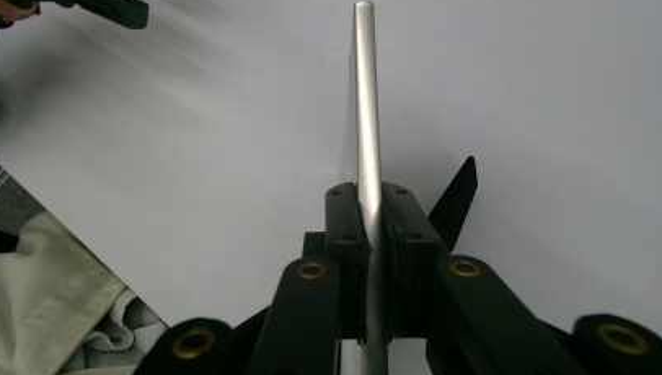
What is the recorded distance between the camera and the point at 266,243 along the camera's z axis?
0.258 metres

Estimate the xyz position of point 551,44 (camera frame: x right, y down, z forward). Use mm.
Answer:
(166, -108, 262)

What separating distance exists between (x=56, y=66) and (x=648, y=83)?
1.634ft

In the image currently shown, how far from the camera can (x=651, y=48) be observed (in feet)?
0.820

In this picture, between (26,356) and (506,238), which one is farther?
(26,356)

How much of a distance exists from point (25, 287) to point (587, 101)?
0.460m

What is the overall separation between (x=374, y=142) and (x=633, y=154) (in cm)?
22.9

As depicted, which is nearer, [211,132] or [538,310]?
[538,310]

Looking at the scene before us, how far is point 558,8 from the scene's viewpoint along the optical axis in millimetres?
269

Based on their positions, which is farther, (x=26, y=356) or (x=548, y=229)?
(x=26, y=356)

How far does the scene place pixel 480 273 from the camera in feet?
0.227

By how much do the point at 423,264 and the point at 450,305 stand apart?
0.014 metres

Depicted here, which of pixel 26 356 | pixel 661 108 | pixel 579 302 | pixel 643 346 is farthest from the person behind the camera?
pixel 26 356

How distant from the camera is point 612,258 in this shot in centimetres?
21.8

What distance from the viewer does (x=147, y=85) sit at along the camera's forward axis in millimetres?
316

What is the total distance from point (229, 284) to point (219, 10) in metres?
0.244

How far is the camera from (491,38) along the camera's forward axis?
0.272m

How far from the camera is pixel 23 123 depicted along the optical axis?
0.329 meters

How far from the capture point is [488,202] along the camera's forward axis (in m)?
0.239

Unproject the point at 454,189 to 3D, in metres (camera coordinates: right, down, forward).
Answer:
(0.084, 0.002, 0.242)

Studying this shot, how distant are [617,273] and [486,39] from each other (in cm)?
18.6

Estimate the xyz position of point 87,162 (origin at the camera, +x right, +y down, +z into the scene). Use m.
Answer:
(-0.210, -0.022, 0.305)

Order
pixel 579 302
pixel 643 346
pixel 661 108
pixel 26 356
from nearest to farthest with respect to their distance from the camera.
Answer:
pixel 643 346
pixel 579 302
pixel 661 108
pixel 26 356
